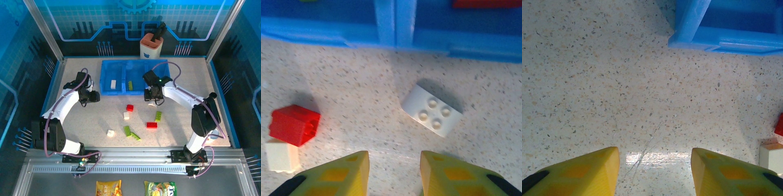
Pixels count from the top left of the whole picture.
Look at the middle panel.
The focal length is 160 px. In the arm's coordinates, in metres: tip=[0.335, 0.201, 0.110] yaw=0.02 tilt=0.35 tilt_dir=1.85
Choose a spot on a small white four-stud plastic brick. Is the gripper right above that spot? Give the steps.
Small white four-stud plastic brick: at (432, 111)
Where the gripper would land: (401, 119)
Error right in the picture ≈ 0.032 m
Error up in the picture ≈ 0.014 m
Picture right, in the arm's axes = (cos(yaw), sin(yaw)) = (cos(0.02), sin(0.02)) = (1.000, 0.020)
Picture up, in the arm's axes = (-sin(yaw), cos(yaw)) = (-0.020, 1.000)
Move = error right × picture right + error up × picture up = 0.032 × (1.000, 0.020) + 0.014 × (-0.020, 1.000) = (0.032, 0.015) m
New position = tip + move = (0.335, 0.201) + (0.032, 0.015) = (0.367, 0.216) m
Distance to move = √(0.032² + 0.015²) = 0.035 m
Lined up (within 0.02 m)? 0.035 ≥ 0.02, so no
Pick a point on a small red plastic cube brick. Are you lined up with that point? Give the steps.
Small red plastic cube brick: at (294, 124)
Where the gripper would land: (401, 119)
Error right in the picture ≈ -0.113 m
Error up in the picture ≈ 0.000 m
Picture right, in the arm's axes = (cos(yaw), sin(yaw)) = (cos(0.02), sin(0.02)) = (1.000, 0.020)
Picture up, in the arm's axes = (-sin(yaw), cos(yaw)) = (-0.020, 1.000)
Move = error right × picture right + error up × picture up = -0.113 × (1.000, 0.020) + 0.000 × (-0.020, 1.000) = (-0.113, -0.002) m
New position = tip + move = (0.335, 0.201) + (-0.113, -0.002) = (0.222, 0.199) m
Distance to move = √((-0.113)² + (-0.002)²) = 0.113 m
Lined up (within 0.02 m)? 0.113 ≥ 0.02, so no
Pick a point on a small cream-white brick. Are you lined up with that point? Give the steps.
Small cream-white brick: at (281, 157)
Where the gripper would land: (401, 119)
Error right in the picture ≈ -0.149 m
Error up in the picture ≈ -0.048 m
Picture right, in the arm's axes = (cos(yaw), sin(yaw)) = (cos(0.02), sin(0.02)) = (1.000, 0.020)
Picture up, in the arm's axes = (-sin(yaw), cos(yaw)) = (-0.020, 1.000)
Move = error right × picture right + error up × picture up = -0.149 × (1.000, 0.020) + (-0.048) × (-0.020, 1.000) = (-0.148, -0.051) m
New position = tip + move = (0.335, 0.201) + (-0.148, -0.051) = (0.187, 0.150) m
Distance to move = √((-0.148)² + (-0.051)²) = 0.157 m
Lined up (within 0.02 m)? 0.157 ≥ 0.02, so no
